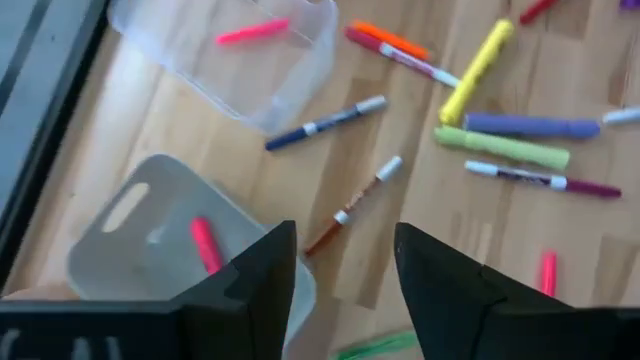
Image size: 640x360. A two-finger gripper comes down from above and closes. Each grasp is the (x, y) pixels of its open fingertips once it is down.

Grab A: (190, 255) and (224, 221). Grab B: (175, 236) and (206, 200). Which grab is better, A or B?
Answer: A

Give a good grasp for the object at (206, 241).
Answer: [[191, 250], [223, 226]]

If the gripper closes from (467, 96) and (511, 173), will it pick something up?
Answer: No

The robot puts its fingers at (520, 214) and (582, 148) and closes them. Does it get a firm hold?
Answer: No

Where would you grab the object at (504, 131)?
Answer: [[457, 65], [480, 104]]

